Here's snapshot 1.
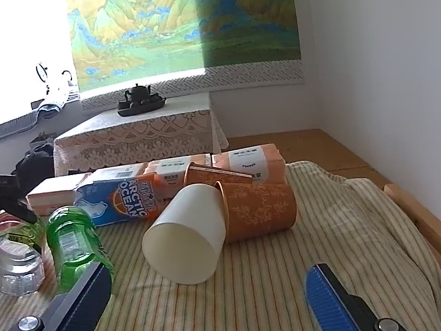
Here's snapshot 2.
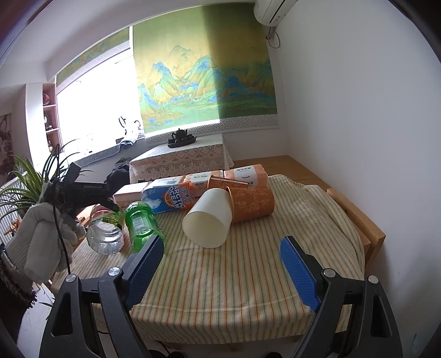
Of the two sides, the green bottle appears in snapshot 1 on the left.
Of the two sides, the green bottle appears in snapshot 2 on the left.
